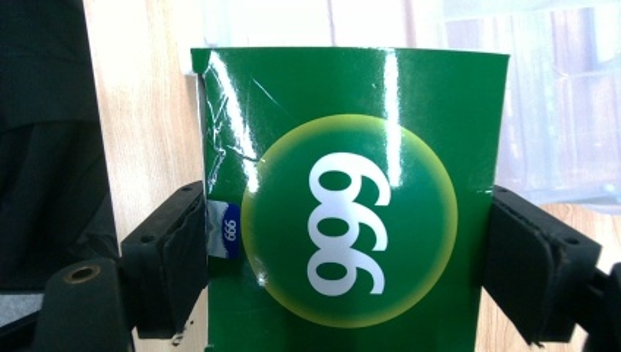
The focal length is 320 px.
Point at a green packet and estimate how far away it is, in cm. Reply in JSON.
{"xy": [350, 131], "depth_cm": 7.4}
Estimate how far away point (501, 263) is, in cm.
7.6
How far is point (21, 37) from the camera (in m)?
0.274
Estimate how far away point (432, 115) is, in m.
0.073
